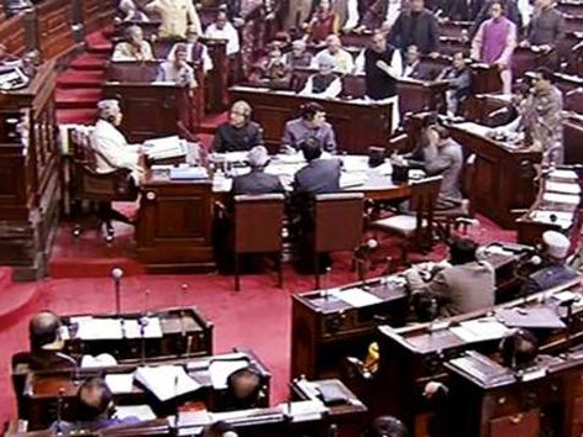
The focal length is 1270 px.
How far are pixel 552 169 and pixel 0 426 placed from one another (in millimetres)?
6194

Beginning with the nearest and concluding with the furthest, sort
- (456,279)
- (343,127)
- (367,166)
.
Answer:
(456,279), (367,166), (343,127)

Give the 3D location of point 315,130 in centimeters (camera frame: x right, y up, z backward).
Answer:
(24, 87, -1244)

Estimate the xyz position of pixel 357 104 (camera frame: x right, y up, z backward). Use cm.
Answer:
(73, 126, -1400)

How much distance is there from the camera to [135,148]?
11640mm

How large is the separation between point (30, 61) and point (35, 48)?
112 inches

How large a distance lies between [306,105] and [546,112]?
8.47ft

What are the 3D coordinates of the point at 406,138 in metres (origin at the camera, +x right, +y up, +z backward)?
(1.22, 0.84, -13.33)

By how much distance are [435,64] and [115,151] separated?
19.0 feet

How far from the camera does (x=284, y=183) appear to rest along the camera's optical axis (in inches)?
444

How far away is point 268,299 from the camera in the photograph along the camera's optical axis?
34.4 feet

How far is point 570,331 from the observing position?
771 cm

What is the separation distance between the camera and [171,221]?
10951mm

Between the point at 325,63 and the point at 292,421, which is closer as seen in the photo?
the point at 292,421

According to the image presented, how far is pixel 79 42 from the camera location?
55.7 feet

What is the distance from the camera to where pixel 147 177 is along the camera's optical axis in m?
11.0

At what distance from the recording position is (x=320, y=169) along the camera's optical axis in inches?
428

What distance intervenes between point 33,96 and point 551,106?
502cm

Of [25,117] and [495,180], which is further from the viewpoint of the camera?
[495,180]

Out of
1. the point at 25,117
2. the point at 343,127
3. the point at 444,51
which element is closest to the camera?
the point at 25,117

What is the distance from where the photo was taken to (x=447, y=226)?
11868mm

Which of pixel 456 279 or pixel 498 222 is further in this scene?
pixel 498 222

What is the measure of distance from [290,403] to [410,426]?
1.02 metres
